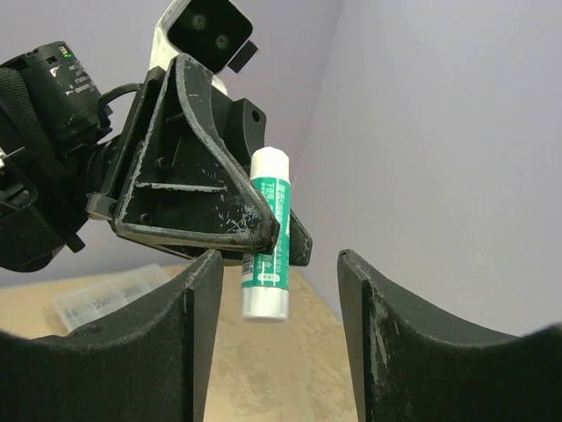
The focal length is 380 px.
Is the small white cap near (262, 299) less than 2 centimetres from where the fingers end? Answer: Yes.
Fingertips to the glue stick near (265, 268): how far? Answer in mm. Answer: 8
